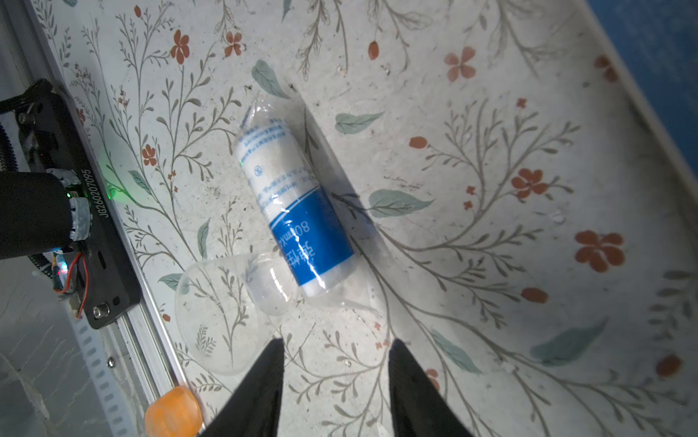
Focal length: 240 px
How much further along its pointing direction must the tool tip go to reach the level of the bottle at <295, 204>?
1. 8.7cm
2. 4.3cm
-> 2.
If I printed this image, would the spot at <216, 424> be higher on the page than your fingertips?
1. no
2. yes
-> 1.
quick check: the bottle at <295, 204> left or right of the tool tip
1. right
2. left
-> 2.
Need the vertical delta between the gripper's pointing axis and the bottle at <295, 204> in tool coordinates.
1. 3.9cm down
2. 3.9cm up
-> 2.
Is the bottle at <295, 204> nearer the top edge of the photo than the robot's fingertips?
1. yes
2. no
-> 1.
